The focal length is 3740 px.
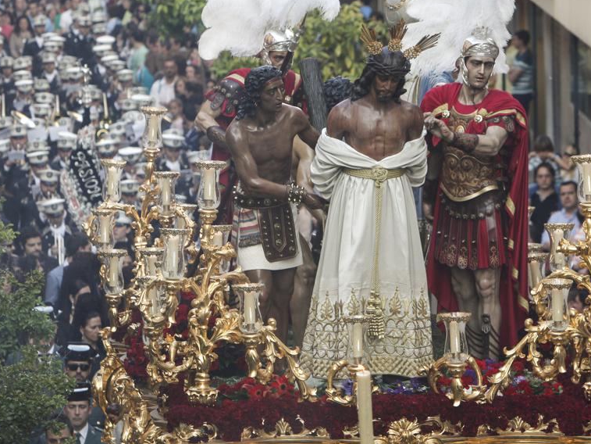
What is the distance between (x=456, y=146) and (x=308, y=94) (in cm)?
229

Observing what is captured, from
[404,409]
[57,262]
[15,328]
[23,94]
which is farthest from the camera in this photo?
[23,94]

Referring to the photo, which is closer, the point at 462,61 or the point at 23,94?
the point at 462,61

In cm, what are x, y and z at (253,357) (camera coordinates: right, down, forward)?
(-20, 63, 1732)

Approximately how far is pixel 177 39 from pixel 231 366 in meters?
32.5

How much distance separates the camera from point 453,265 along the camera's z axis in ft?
64.6

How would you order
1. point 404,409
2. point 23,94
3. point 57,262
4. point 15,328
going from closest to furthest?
point 404,409 → point 15,328 → point 57,262 → point 23,94

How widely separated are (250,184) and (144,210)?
96.0 inches

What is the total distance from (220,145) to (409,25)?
136 cm

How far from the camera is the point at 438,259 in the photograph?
782 inches

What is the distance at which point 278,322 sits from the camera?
67.0ft

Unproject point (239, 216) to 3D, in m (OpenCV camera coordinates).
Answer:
(-0.30, -0.03, 20.08)

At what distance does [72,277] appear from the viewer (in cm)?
2760

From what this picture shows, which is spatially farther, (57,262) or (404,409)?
(57,262)

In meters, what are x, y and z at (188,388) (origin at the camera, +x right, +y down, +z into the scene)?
(-0.50, 0.78, 17.46)

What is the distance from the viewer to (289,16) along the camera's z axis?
21.8 meters

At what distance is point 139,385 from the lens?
2035 centimetres

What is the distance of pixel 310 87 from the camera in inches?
836

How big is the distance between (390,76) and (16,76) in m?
31.6

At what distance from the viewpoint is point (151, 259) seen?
1857 cm

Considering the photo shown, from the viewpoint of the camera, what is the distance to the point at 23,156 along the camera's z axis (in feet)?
127

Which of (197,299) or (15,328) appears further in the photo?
(15,328)

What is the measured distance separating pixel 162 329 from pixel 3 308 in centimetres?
256
